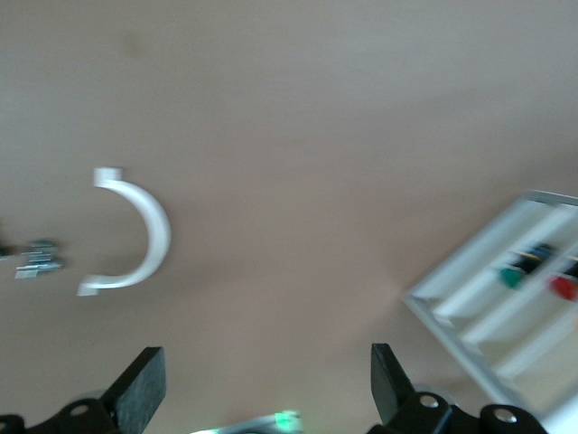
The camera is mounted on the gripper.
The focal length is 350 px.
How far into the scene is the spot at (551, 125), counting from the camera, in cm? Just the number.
55.1
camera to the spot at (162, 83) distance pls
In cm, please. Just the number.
46.8
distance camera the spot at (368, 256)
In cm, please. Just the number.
57.6
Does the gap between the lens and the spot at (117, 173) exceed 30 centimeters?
Yep
